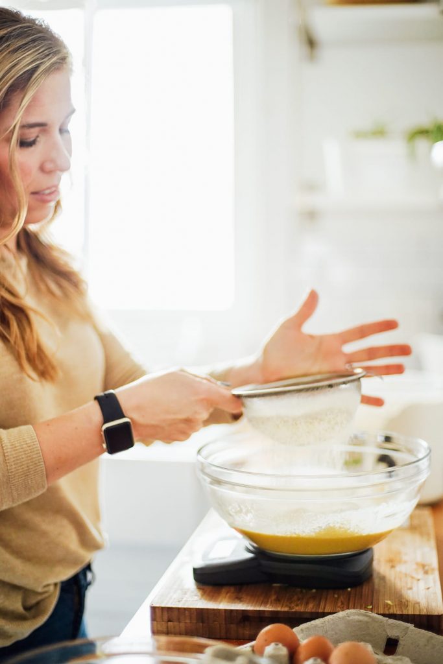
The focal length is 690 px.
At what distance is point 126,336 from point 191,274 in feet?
1.13

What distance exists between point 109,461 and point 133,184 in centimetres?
106

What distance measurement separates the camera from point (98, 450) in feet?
3.27

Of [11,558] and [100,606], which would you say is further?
[100,606]

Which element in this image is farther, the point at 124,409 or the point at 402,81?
the point at 402,81

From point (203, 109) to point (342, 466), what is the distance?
5.43 feet

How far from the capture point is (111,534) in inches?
82.9

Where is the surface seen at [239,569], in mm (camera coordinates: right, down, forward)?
(25, 331, 962)

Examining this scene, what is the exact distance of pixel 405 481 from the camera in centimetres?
95

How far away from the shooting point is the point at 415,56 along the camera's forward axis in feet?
7.25

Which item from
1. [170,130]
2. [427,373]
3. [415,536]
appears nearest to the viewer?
[415,536]

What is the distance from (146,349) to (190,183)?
2.10 feet

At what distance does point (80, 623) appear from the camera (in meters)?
1.24

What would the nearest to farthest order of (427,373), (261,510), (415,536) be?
(261,510), (415,536), (427,373)

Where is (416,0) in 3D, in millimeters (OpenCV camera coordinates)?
(557, -944, 1971)

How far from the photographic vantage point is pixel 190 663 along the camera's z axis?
0.59 m

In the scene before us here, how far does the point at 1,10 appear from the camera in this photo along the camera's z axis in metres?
1.06

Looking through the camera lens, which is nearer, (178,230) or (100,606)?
(100,606)

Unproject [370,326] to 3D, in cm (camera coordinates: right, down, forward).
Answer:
(26, -1, 121)

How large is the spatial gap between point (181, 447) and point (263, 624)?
138 centimetres

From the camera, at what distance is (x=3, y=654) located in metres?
1.08

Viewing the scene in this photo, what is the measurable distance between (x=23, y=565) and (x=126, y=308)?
1.63 metres

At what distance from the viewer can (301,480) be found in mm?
995
